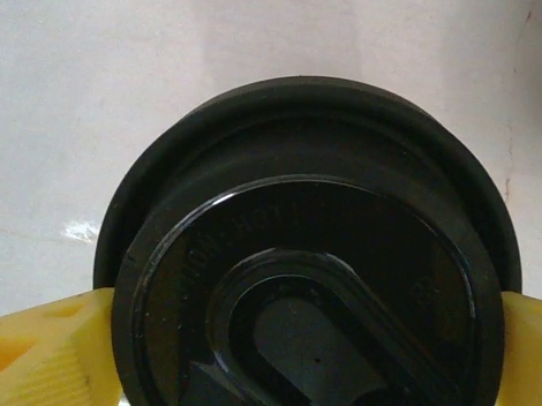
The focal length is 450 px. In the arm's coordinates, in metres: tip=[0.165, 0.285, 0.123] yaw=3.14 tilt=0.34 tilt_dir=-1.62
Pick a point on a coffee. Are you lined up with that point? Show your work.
Coffee: pixel (305, 278)
Going straight down, the gripper lands at: (308, 313)
Gap right in the picture ≈ -0.001 m
Gap up in the picture ≈ 0.013 m
Picture right, in the arm's axes = (cos(yaw), sin(yaw)) = (cos(3.14), sin(3.14)) = (-1.000, 0.002)
Picture up, in the arm's axes = (-sin(yaw), cos(yaw)) = (-0.002, -1.000)
Move = gap right × picture right + gap up × picture up = -0.001 × (-1.000, 0.002) + 0.013 × (-0.002, -1.000) = (0.001, -0.013) m
New position = tip + move = (0.165, 0.285) + (0.001, -0.013) = (0.166, 0.272) m
Length of the move = √(0.001² + (-0.013)²) = 0.013 m
Lined up (within 0.02 m)? 0.013 < 0.02, so yes
